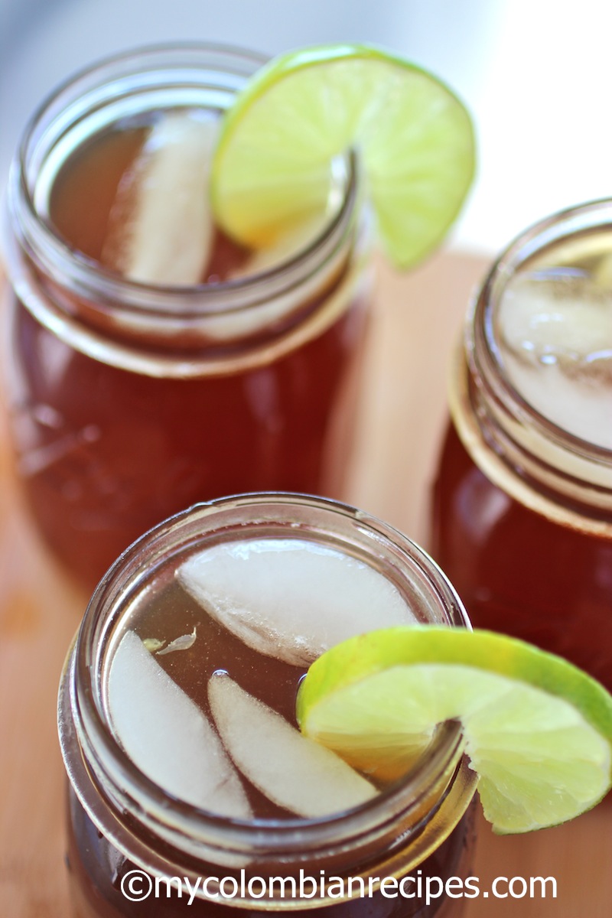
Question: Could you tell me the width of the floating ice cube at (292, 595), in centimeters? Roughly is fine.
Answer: Close to 2 centimeters.

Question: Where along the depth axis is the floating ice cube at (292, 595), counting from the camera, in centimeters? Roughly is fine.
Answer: About 30 centimeters from the camera.

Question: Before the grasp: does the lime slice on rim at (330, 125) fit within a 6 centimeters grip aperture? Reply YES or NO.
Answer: YES

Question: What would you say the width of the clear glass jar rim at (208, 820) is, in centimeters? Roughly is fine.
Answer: Probably around 6 centimeters.

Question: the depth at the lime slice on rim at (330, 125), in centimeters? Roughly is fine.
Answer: The depth is 36 centimeters.

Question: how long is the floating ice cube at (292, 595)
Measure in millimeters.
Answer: I'd say 42 millimeters.

